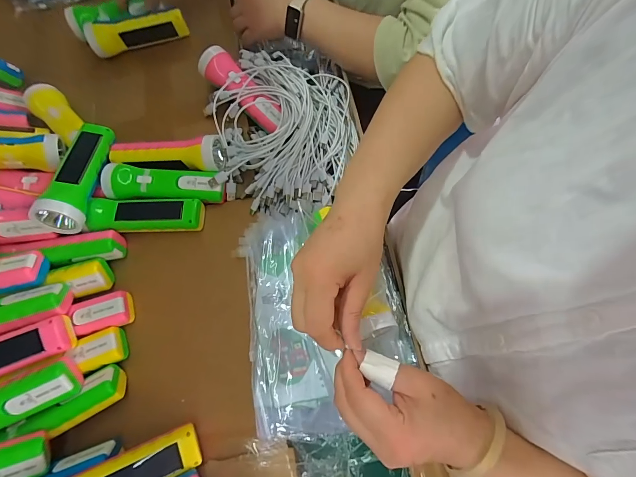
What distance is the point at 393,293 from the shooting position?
1.324ft

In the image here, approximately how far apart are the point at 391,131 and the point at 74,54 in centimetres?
60.4

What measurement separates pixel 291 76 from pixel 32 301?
45.6cm

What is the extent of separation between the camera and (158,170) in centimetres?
45.3

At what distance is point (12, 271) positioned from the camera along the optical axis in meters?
0.38

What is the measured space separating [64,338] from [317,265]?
12.73 inches

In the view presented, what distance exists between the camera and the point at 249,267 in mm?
422

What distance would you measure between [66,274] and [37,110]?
0.29 m

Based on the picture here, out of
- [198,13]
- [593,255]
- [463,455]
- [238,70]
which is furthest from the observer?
[198,13]

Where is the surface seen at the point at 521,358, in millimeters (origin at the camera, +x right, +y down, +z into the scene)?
(156, 92, 248)

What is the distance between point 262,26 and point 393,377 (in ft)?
1.79

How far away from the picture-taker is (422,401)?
0.25m

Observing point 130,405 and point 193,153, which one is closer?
point 130,405

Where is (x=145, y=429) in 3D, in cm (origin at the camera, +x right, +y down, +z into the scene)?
(-20.4, 22.5, 38.1)

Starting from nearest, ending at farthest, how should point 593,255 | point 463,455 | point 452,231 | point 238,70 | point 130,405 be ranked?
point 593,255 < point 463,455 < point 452,231 < point 130,405 < point 238,70

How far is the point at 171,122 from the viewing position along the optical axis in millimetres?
532

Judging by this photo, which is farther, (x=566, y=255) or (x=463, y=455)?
(x=463, y=455)

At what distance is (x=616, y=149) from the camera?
0.18 m

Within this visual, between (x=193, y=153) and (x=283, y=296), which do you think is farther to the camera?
(x=193, y=153)

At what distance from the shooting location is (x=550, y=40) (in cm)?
21.3

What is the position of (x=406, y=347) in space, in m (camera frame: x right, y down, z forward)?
(0.104, 0.128, 0.377)

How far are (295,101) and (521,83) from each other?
0.31m

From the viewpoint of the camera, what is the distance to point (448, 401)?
0.833 ft
